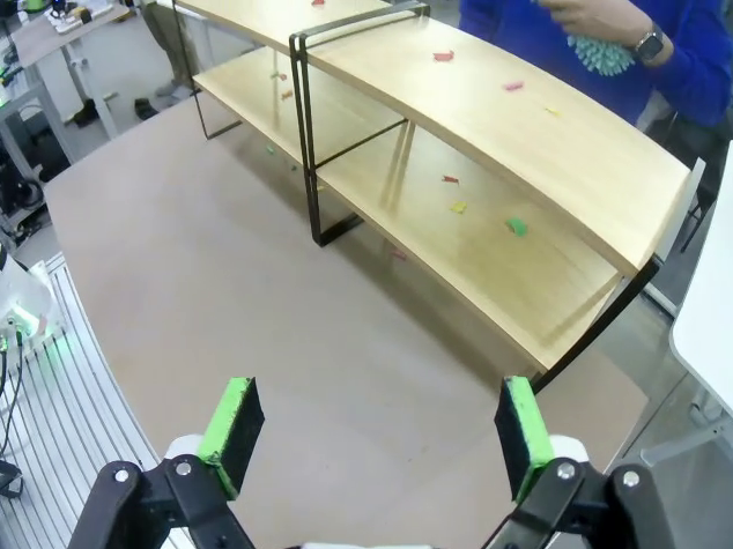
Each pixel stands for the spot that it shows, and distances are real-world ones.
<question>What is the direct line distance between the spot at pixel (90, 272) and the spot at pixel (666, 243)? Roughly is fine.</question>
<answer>Approx. 83 centimetres.</answer>
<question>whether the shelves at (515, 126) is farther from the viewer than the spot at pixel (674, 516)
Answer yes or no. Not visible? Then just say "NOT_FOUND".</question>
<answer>No.</answer>
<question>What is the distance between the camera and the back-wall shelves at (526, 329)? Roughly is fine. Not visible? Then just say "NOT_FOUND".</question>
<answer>NOT_FOUND</answer>
